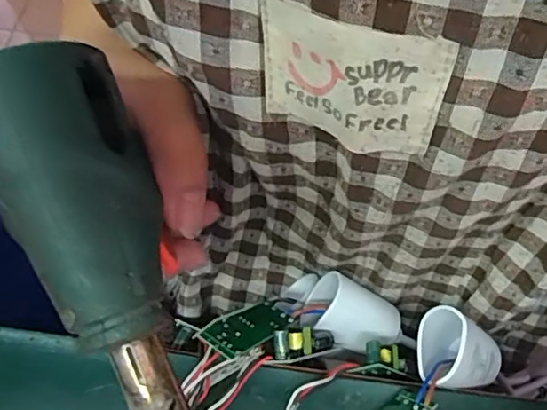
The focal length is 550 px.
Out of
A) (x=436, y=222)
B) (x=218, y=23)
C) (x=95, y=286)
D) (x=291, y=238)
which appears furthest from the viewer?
(x=291, y=238)

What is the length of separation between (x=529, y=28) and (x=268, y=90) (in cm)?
8.3

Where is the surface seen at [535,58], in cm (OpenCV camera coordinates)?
(6.7, -3.7, 14.0)

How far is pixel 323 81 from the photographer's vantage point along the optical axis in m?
0.171

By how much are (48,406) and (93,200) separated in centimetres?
11.3

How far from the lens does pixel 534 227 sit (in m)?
0.216

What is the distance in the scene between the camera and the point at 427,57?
151 millimetres

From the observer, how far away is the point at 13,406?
0.730ft

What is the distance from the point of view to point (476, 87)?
15.3cm

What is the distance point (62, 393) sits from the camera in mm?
222

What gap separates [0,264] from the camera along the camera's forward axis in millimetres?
747

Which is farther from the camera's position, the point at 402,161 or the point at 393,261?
the point at 393,261

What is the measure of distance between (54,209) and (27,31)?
5.256 ft

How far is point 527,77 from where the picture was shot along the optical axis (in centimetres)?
14.4

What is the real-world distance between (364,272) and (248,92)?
11.3 centimetres

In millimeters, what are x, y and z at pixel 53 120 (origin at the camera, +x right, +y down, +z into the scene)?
(-58, -22, 156)

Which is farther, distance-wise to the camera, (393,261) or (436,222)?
(393,261)

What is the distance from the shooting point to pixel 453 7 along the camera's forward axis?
14.3cm

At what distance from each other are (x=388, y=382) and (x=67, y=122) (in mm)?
152

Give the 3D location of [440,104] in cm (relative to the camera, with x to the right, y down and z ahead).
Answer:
(4.9, -2.9, 16.0)

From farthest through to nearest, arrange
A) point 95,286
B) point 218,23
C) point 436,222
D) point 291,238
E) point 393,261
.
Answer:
1. point 291,238
2. point 393,261
3. point 436,222
4. point 218,23
5. point 95,286

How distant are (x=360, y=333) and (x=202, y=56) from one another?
0.455 ft

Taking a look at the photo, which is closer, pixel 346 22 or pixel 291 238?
pixel 346 22
